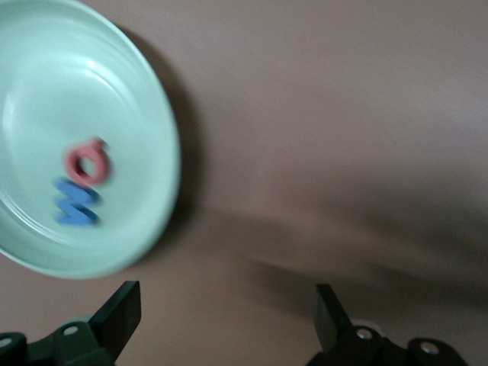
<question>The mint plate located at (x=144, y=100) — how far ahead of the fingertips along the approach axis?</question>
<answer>2.1 in in the pointing direction.</answer>
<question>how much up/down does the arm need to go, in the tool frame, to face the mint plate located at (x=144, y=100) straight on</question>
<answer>The mint plate located at (x=144, y=100) is 4.7 in up.</answer>
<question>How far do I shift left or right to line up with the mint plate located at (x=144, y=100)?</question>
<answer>Looks like 2.4 in to the left.</answer>
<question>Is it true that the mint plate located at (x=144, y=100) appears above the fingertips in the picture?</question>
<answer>Yes.</answer>
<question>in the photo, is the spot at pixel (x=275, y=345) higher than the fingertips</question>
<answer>No.</answer>
